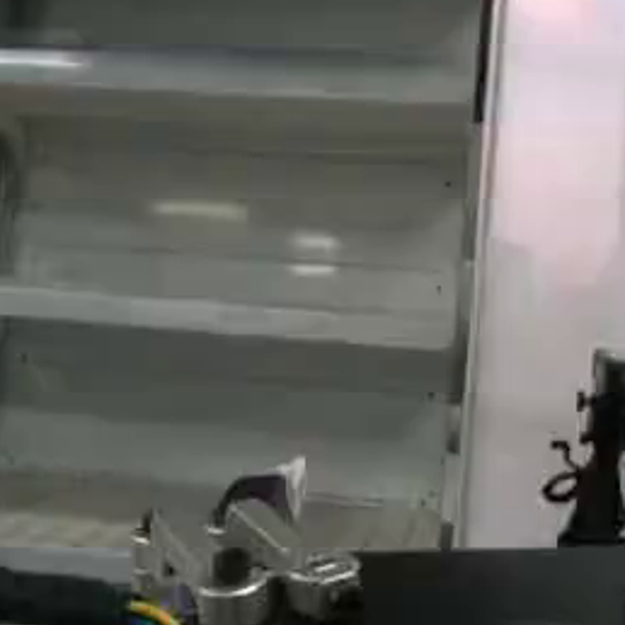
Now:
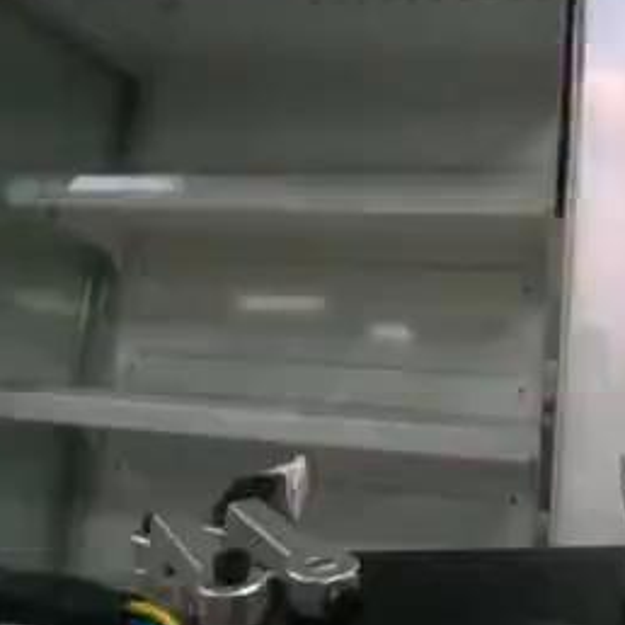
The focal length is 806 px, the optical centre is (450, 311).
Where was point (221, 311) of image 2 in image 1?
[131, 199]
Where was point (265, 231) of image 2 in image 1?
[175, 116]
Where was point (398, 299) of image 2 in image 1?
[316, 192]
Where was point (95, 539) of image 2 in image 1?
[5, 434]
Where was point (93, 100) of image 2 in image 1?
out of view
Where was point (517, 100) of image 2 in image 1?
out of view
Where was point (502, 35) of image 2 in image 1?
out of view
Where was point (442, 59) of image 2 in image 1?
out of view
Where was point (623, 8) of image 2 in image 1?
out of view
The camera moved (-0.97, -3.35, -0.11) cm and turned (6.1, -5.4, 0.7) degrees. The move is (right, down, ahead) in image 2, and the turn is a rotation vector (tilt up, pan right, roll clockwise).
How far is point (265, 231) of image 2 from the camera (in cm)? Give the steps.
Match in image 1: (175, 116)
Lens distortion: small
With the camera's turn undone = (175, 116) rotated by (-6.1, 5.4, -0.7) degrees = (260, 212)
Shift in y = 212 - 231 = -19 px
Pixels from centre = 212 - 311 = -99 px
Depth = (focal length × move down - pixels from centre × move ahead) / shift = (806 × (-3.35) - (-99) × (-0.11)) / (-19) = (-2700.1 - 10.89) / (-19) = -2710.99 / (-19) = 142.7 cm
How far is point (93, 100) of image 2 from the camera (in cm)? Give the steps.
Match in image 1: out of view, so can't triangulate
Estimated depth ≈ 156.6 cm
